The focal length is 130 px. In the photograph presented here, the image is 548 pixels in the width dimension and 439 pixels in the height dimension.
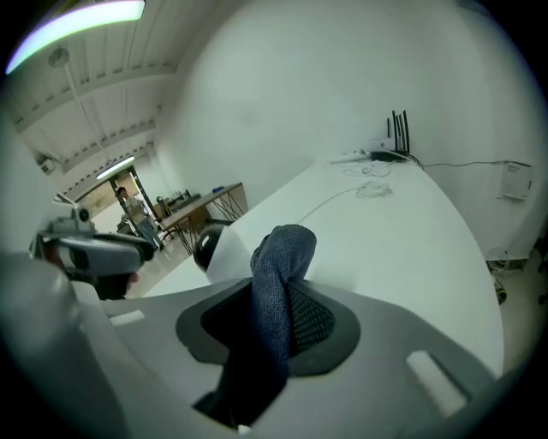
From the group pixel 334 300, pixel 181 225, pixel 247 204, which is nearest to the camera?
pixel 334 300

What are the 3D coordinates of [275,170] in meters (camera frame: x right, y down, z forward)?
(0.017, -0.411, 1.131)

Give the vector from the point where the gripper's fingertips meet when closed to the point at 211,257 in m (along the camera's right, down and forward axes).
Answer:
(-0.059, -0.008, 0.022)

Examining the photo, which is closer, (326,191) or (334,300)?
(334,300)

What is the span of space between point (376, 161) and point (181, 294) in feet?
2.406

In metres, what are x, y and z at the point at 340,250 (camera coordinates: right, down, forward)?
(0.109, 0.057, 0.192)

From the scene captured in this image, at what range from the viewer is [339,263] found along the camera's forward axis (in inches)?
6.82

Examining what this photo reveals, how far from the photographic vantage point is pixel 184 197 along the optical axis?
2.586 m

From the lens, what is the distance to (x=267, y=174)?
47.47 inches

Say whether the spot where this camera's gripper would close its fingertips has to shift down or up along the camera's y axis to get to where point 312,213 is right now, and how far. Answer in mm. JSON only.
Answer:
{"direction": "up", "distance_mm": 57}

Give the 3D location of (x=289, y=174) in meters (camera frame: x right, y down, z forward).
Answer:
(0.141, -0.354, 1.078)

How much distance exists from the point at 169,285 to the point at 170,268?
6.784ft

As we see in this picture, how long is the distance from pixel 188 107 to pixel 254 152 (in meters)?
1.262

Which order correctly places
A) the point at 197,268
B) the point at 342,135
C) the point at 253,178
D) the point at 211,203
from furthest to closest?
the point at 211,203, the point at 253,178, the point at 342,135, the point at 197,268

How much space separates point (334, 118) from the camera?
2.179ft

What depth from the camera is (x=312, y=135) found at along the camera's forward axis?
80.6cm

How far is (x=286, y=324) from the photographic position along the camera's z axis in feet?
0.249

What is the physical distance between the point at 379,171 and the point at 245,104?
3.739 feet

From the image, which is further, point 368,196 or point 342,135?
point 342,135

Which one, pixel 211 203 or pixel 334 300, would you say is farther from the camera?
pixel 211 203

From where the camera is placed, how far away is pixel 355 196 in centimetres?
31.2

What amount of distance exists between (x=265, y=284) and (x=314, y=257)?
13.6 cm

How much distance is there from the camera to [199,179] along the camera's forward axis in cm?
196.3

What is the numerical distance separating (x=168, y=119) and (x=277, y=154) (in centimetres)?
232.8

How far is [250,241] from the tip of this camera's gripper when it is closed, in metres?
0.209

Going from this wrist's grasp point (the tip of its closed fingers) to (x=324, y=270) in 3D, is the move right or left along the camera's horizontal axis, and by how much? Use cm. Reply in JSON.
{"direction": "right", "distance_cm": 8.1}

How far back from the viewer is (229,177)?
5.018ft
